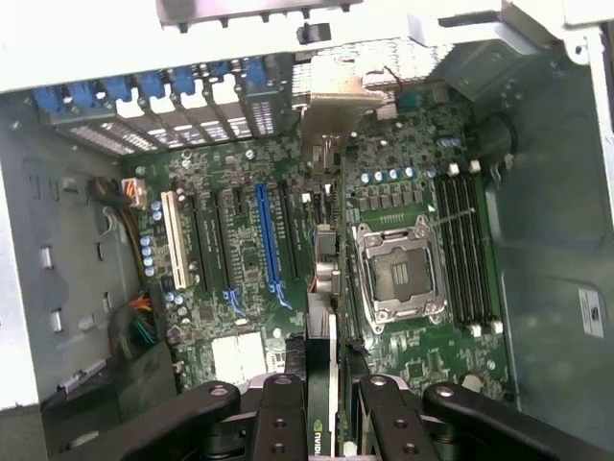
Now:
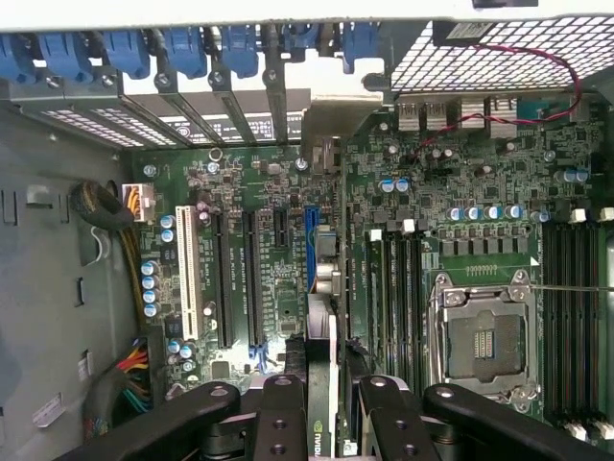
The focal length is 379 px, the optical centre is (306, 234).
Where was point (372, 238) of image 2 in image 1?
[304, 201]
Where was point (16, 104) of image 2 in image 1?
[54, 125]
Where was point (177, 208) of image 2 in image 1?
[162, 194]
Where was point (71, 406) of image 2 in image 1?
[100, 325]
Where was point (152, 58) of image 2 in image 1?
[133, 89]
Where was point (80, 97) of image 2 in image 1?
[92, 117]
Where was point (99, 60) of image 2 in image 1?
[103, 94]
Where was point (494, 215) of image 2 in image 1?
[394, 176]
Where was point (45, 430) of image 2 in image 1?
[86, 332]
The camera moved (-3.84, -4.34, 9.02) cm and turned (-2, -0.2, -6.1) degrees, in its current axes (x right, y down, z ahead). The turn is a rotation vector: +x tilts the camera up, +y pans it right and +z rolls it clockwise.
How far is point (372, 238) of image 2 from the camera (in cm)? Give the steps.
Same point in image 1: (304, 201)
Lens distortion: small
Corrected for the turn = (304, 201) rotated by (2, 0.2, 6.1) degrees = (310, 188)
Parallax in x = 310 - 372 = -62 px
Pixels from centre = 310 - 306 = 4 px
Depth = (focal length * move right - pixels from centre * move ahead) / parallax = (379 * (-3.84) - 4 * 9.02) / (-62) = (-1455.36 - 36.08) / (-62) = -1491.44 / (-62) = 24.1 cm
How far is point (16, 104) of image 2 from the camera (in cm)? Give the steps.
Same point in image 1: (54, 125)
Lens distortion: small
Corrected for the turn = (54, 125) rotated by (2, 0.2, 6.1) degrees = (67, 84)
Parallax in x = 67 - 16 = 51 px
Pixels from centre = 67 - 306 = -239 px
Depth = (focal length * move right - pixels from centre * move ahead) / parallax = (379 * (-3.84) - (-239) * 9.02) / 51 = (-1455.36 - (-2155.78)) / 51 = 700.42 / 51 = 13.7 cm
